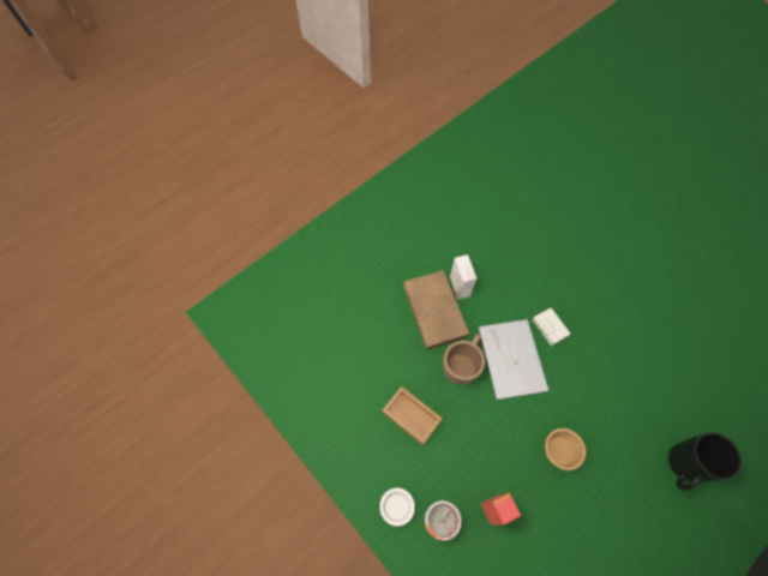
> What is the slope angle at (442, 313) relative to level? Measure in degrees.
0 degrees
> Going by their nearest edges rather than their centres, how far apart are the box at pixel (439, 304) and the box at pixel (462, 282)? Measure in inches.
0.5 inches
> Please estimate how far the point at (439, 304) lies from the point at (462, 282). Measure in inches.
3.0 inches
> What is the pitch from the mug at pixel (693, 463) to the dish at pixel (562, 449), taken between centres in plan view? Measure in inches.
9.5 inches
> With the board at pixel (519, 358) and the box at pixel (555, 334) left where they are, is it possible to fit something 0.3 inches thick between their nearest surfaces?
yes
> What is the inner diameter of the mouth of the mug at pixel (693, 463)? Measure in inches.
2.9 inches
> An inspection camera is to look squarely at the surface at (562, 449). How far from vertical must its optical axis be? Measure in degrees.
0 degrees
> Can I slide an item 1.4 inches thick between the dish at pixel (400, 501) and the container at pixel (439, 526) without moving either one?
no
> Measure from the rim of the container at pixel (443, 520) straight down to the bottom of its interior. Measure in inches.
1.6 inches
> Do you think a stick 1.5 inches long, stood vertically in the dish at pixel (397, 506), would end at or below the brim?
no
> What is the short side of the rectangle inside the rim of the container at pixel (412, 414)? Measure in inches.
1.9 inches
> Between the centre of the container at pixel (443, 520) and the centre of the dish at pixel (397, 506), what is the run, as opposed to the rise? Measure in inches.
3.3 inches
